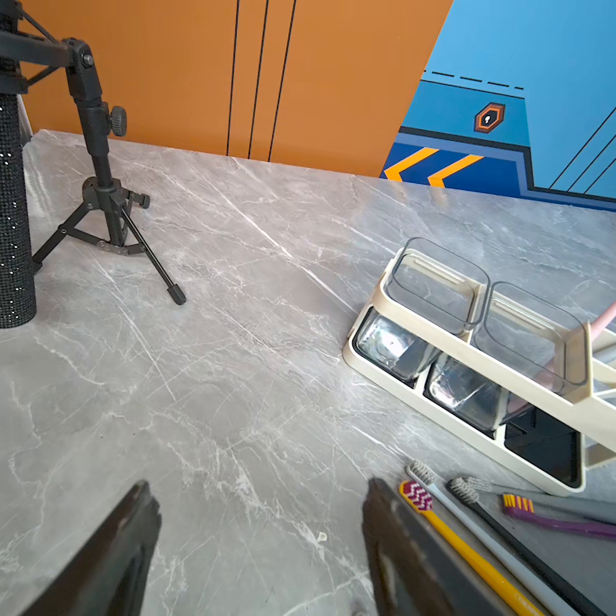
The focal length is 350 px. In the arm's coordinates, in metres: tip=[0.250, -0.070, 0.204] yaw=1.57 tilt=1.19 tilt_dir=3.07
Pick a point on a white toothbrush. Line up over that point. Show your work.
White toothbrush: pixel (417, 469)
Spot straight below the gripper: (213, 573)
Error right in the image: about 0.164 m
Error up in the image: about 0.066 m
Image right, in the arm's axes = (cos(yaw), sin(yaw)) = (cos(1.57), sin(1.57)) = (0.001, 1.000)
Image up, in the arm's axes = (-sin(yaw), cos(yaw)) = (-1.000, 0.001)
Move = error right * image right + error up * image up = 0.164 * (0.001, 1.000) + 0.066 * (-1.000, 0.001) = (-0.066, 0.164) m
Goal = tip + move = (0.250, -0.070) + (-0.066, 0.164) = (0.184, 0.094) m
Length of the move = sqrt((-0.066)^2 + 0.164^2) = 0.177 m
Lined up already (within 0.02 m)? 0.177 >= 0.02, so no
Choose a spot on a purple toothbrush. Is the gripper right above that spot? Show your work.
Purple toothbrush: pixel (516, 505)
Spot straight below the gripper: (213, 573)
Error right in the image: about 0.249 m
Error up in the image: about 0.044 m
Image right, in the arm's axes = (cos(yaw), sin(yaw)) = (cos(1.57), sin(1.57)) = (0.001, 1.000)
Image up, in the arm's axes = (-sin(yaw), cos(yaw)) = (-1.000, 0.001)
Move = error right * image right + error up * image up = 0.249 * (0.001, 1.000) + 0.044 * (-1.000, 0.001) = (-0.044, 0.249) m
Goal = tip + move = (0.250, -0.070) + (-0.044, 0.249) = (0.206, 0.179) m
Length of the move = sqrt((-0.044)^2 + 0.249^2) = 0.253 m
Lined up (within 0.02 m)? 0.253 >= 0.02, so no
